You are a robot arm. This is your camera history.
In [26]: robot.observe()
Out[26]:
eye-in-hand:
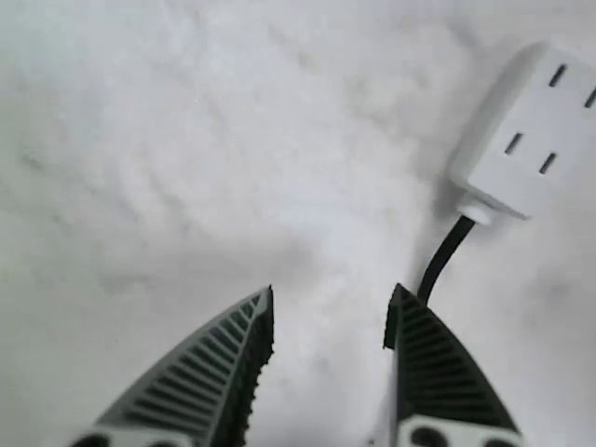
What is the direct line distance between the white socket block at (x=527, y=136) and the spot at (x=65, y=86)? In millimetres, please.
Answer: 166 millimeters
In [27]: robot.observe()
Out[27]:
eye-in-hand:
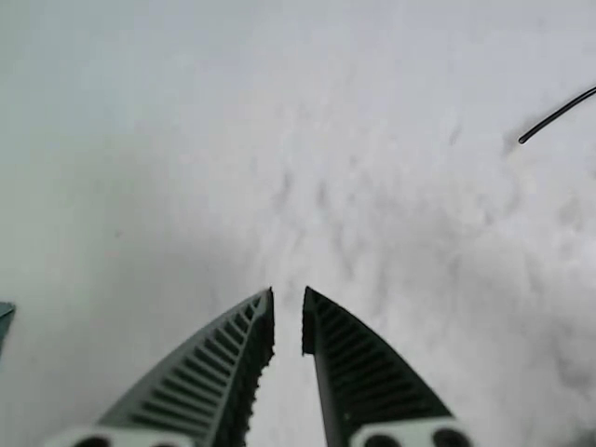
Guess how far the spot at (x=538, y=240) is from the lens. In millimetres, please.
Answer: 198 millimeters
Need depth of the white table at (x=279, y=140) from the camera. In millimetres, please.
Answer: 235 millimeters
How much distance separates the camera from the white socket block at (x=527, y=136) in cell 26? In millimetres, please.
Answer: 143 millimeters
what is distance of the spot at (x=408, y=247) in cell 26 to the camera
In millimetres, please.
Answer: 160 millimeters
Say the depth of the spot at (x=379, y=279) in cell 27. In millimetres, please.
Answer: 202 millimeters
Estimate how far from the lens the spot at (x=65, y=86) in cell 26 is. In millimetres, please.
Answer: 157 millimeters
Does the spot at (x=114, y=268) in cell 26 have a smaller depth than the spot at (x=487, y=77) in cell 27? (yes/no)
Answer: yes
